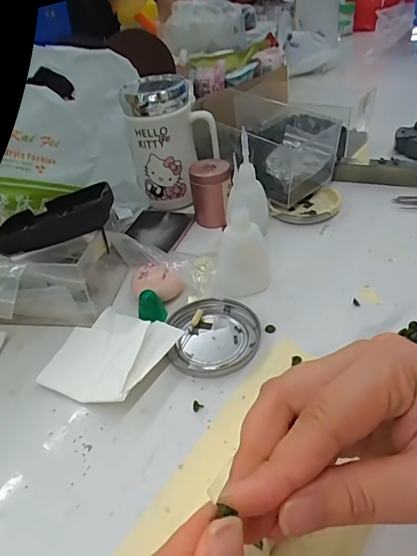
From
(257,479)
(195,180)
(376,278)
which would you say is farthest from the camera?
(195,180)

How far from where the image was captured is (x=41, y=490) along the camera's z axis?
0.869ft

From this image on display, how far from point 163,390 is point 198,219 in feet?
0.764

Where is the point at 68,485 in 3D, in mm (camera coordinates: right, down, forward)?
(-88, 130, 265)

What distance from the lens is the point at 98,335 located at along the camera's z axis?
35.2 cm

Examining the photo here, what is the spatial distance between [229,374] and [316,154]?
11.89 inches

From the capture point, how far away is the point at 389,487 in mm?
143

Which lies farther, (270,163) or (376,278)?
(270,163)

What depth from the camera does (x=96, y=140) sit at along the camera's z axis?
20.85 inches

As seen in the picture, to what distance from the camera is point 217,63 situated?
614mm

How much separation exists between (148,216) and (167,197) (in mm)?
34

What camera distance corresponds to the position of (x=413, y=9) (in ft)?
3.054

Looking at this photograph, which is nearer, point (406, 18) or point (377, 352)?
point (377, 352)

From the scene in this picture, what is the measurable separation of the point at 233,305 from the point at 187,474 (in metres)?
0.149

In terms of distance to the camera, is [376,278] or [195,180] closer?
[376,278]

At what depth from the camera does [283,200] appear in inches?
18.80

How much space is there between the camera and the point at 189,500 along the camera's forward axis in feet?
0.819

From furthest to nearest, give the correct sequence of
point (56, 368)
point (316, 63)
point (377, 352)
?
1. point (316, 63)
2. point (56, 368)
3. point (377, 352)

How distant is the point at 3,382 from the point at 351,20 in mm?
1283

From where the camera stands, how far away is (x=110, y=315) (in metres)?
0.372

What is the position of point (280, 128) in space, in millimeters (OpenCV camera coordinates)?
(90, -188, 534)

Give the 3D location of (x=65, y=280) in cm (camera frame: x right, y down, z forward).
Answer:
(-11.7, 0.2, 34.5)

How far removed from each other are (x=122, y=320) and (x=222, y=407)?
0.402ft
